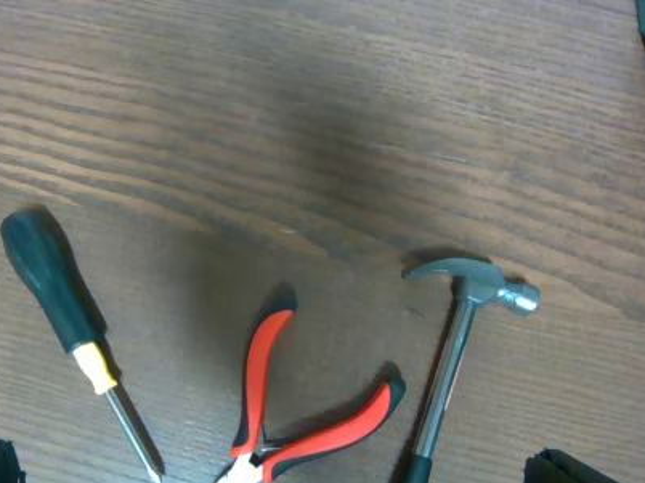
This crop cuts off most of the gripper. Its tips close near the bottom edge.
Sideways, where's the pliers compared to the fingertips? left by 0.6 centimeters
